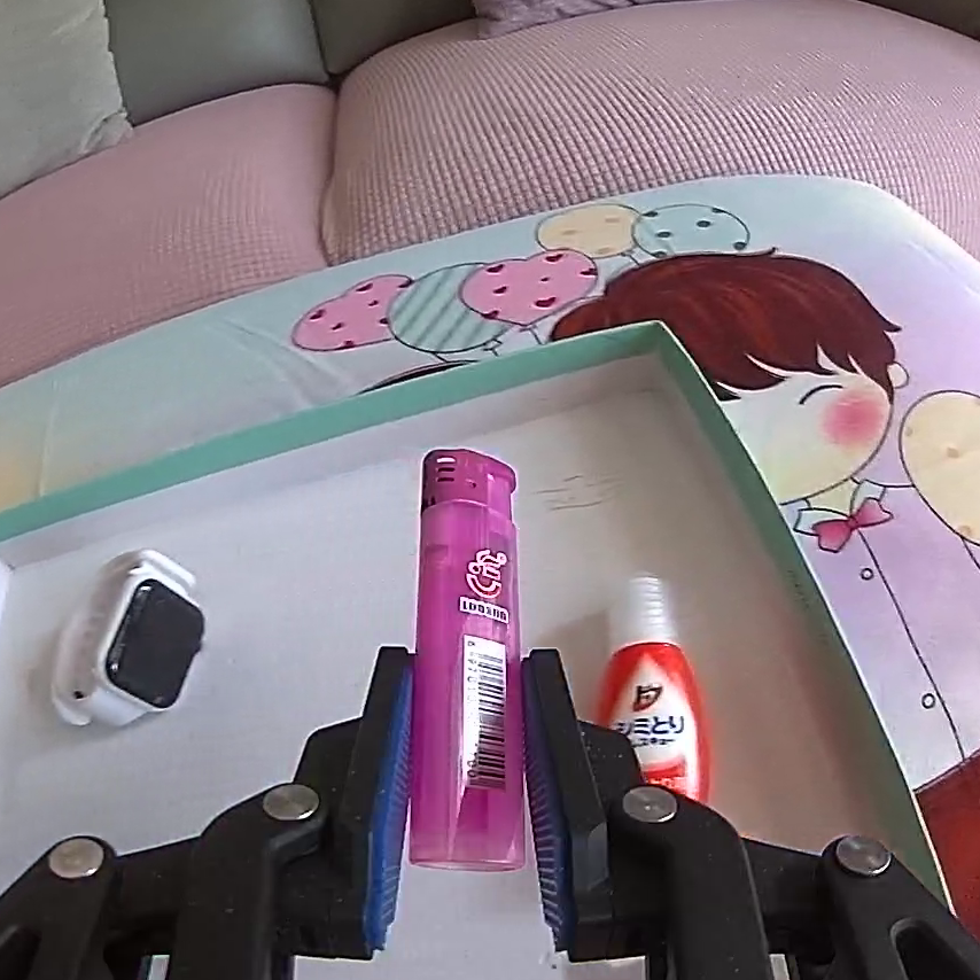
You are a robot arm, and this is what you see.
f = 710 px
Is the pink lighter's width bigger than 0.7 centimeters?
a: Yes
b: No
Answer: a
Checking: how far is the small red bottle from my camera right now?
a: 16 centimeters
b: 9 centimeters
Answer: a
Depth to the white smartwatch, please.
a: 32 centimeters
b: 19 centimeters
Answer: b
